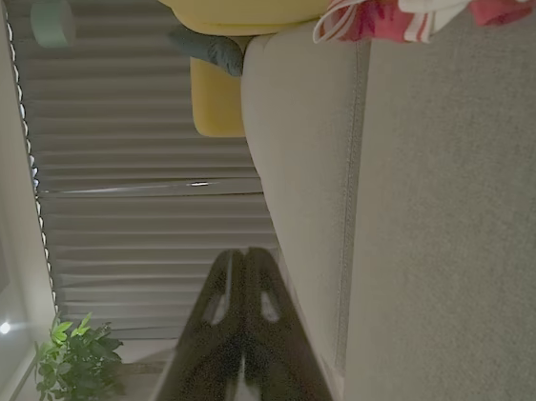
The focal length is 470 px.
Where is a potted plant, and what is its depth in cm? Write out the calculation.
Pixel: (78, 369)
Edges: (50, 332), (106, 400)
Size in pixels = √((106 − 50)² + (400 − 332)²) = 88 px
Real size ≈ 71.9 cm
Distance from the camera = focal length × real size ÷ size in pixels = 470 × 71.9 ÷ 88 = 384.0 cm
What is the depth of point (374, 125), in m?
0.364
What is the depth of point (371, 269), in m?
0.366
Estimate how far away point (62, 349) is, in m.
3.838
